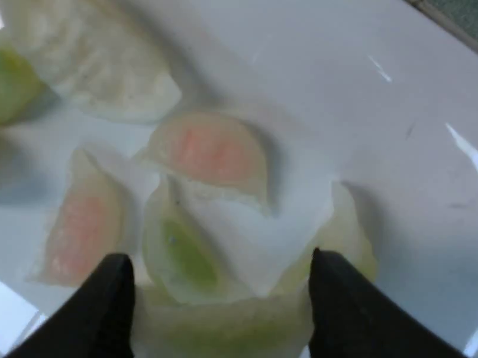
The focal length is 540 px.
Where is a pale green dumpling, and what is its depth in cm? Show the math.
Position in the image: (187, 273)
Opposite edges: (148, 271), (201, 235)
Span in the image = √((201 − 148)² + (271 − 235)²) = 64 px
Real span ≈ 2.1 cm
Distance = focal length × real span ÷ span in the image = 540 × 2.1 ÷ 64 = 17.7 cm
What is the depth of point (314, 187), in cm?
17.0
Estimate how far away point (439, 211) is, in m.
0.168
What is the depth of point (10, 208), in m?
0.180
